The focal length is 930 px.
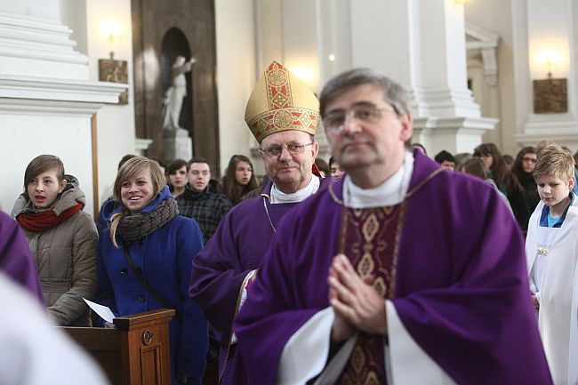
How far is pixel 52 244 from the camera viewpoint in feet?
15.1

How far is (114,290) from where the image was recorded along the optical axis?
446cm

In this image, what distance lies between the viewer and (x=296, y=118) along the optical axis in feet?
13.4

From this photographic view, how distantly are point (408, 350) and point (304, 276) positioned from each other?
0.43 meters

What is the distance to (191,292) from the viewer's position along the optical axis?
3.83 meters

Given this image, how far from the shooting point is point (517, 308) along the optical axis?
2521mm

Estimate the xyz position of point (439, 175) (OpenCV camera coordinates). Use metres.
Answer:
(0.44, -0.05, 2.69)

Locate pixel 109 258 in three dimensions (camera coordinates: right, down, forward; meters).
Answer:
(-0.86, 0.32, 4.47)

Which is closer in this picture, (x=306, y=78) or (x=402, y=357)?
(x=402, y=357)

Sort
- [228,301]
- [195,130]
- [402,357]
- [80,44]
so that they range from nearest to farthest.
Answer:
[402,357] < [228,301] < [80,44] < [195,130]

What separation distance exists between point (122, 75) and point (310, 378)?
9.89 meters

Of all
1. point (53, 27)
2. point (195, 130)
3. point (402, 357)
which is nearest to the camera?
point (402, 357)

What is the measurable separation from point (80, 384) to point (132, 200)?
3139 mm

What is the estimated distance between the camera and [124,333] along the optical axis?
3865mm

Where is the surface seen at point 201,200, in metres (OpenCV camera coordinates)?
(-0.66, 0.06, 6.98)

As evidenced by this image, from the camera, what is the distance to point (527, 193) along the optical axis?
8.16m

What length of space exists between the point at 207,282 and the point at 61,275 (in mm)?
1141

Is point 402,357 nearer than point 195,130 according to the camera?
Yes

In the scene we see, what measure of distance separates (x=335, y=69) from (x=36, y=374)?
1010cm

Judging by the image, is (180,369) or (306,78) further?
(306,78)

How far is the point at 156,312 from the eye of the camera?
403 cm

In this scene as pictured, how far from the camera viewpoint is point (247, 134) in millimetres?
15391

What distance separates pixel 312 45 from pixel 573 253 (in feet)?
33.6
